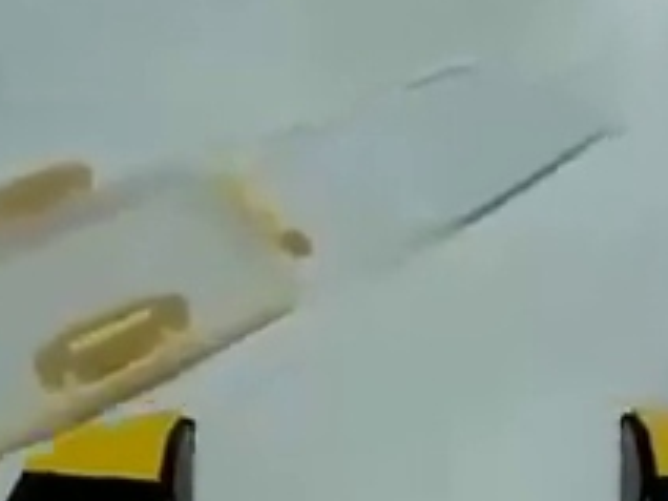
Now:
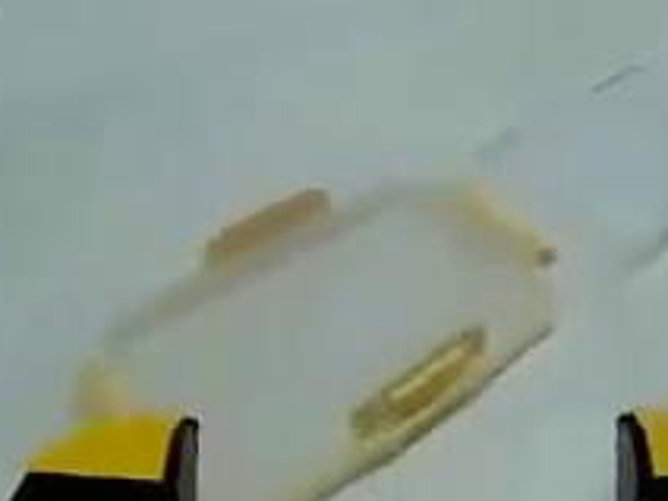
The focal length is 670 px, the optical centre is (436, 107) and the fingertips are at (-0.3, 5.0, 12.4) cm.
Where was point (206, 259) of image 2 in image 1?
out of view
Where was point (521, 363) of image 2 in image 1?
[252, 337]
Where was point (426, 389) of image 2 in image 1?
[115, 347]
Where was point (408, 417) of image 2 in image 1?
[106, 374]
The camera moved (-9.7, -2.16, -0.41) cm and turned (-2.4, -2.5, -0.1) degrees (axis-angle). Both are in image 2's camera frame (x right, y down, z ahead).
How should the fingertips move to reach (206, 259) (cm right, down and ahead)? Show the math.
In image 1: out of view, so can't triangulate
Estimated depth ≈ 25.2 cm
Right of the camera ≈ -9.2 cm
Down from the camera ≈ 6.1 cm
From the fingertips = (right, down, depth) - fingertips = (-9.2, 6.1, 25.2) - (-0.3, 5.0, 12.4) = (-8.9, 1.1, 12.8) cm
Between the fingers? no
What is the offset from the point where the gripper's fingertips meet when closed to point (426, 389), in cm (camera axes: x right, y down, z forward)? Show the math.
In image 1: (115, 347)
Lens distortion: too large to triangulate
Estimated depth ≈ 21.2 cm
Right of the camera ≈ -0.3 cm
Down from the camera ≈ 9.5 cm
From the fingertips = (right, down, depth) - fingertips = (-0.3, 9.5, 21.2) - (-0.3, 5.0, 12.4) = (0.0, 4.5, 8.8) cm
Between the fingers? no
